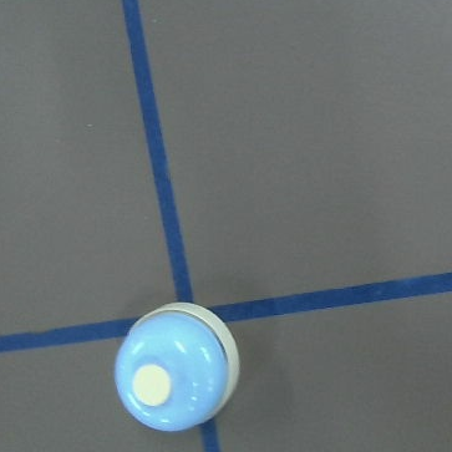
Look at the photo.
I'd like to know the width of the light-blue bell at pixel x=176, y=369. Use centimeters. 6 centimeters
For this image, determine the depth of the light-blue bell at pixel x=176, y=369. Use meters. 0.29 meters
